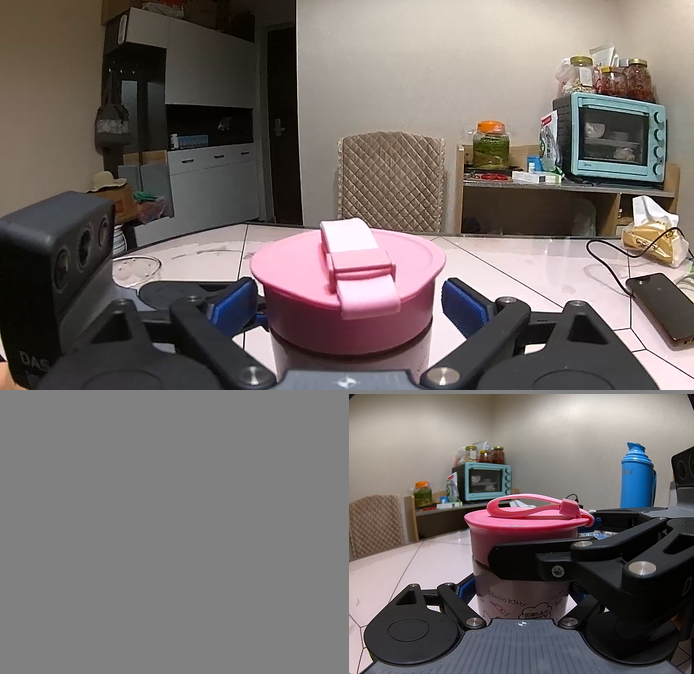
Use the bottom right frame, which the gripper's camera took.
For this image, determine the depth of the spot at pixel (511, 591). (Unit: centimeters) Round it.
The camera is 9 cm from the spot at pixel (511, 591).
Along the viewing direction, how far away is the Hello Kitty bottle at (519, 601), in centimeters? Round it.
Maybe 9 cm.
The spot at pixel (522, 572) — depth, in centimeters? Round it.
Roughly 8 cm.
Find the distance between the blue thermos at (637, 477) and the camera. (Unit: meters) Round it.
The camera is 0.38 m from the blue thermos at (637, 477).
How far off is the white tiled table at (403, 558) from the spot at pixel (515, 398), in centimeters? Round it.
Just about 159 cm.
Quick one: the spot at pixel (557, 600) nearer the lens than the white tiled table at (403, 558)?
Yes.
